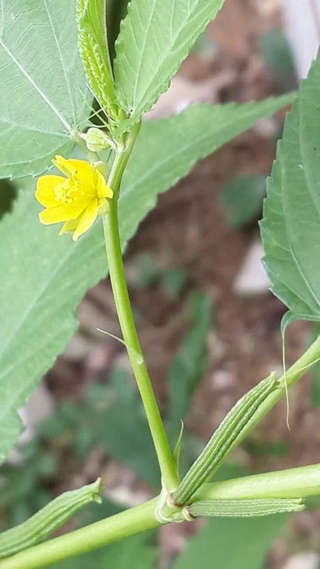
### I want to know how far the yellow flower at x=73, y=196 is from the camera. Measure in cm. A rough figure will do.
Approximately 13 centimeters.

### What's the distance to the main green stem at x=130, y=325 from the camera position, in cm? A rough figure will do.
Approximately 14 centimeters.

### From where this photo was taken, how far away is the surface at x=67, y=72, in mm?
Approximately 149 millimeters.

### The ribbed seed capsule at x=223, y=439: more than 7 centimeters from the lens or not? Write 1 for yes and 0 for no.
1

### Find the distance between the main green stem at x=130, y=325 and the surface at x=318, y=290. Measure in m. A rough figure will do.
Approximately 0.03 meters.

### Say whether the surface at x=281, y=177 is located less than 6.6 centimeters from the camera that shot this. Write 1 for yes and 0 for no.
0

